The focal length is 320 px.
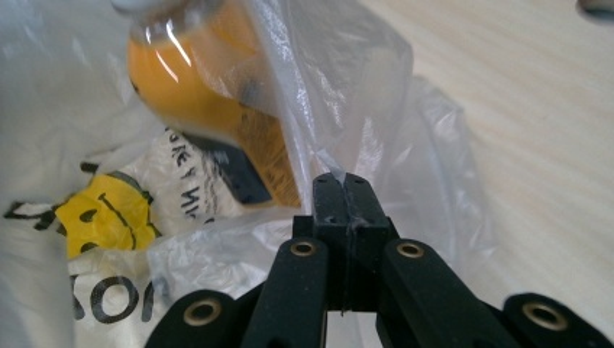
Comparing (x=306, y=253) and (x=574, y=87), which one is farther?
(x=574, y=87)

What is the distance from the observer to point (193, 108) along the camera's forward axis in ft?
0.39

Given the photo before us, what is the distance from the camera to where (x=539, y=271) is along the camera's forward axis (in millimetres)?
174

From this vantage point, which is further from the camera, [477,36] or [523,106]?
[477,36]

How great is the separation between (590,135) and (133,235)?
0.32 metres

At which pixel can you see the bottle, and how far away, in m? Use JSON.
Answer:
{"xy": [206, 94], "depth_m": 0.106}

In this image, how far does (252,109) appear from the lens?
113mm

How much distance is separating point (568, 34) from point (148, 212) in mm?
360

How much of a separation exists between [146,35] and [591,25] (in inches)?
12.75

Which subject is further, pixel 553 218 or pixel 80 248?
pixel 80 248

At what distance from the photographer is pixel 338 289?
77mm

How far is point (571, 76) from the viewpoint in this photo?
23.0 centimetres

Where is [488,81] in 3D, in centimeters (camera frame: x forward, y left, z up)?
(24.2, -14.2, 7.2)

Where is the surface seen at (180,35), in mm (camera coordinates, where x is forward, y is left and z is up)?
(92, 37, 41)

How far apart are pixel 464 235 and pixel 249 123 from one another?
5.85 inches

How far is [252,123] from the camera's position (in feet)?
0.40

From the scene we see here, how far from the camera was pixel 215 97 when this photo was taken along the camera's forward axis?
11.7 centimetres

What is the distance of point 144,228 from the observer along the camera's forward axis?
0.763 feet
